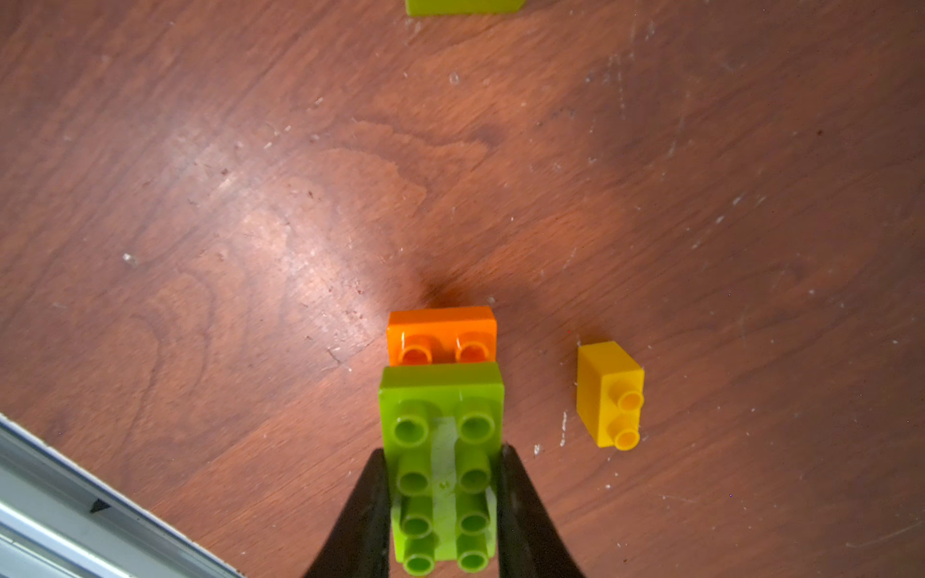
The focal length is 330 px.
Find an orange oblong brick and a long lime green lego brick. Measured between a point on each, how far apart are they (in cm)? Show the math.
Orange oblong brick: at (454, 334), depth ~ 9.8 cm
Long lime green lego brick: at (448, 388), depth ~ 8.0 cm
Offset across the image ~ 1.0 cm
Depth offset = 9.8 - 8.0 = 1.8 cm
Straight-line distance = sqrt(offset across the image**2 + depth offset**2) = sqrt(1.0**2 + 1.8**2) = 2.1 cm
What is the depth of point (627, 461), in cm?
15.7
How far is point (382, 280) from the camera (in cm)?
11.7
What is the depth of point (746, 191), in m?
0.117
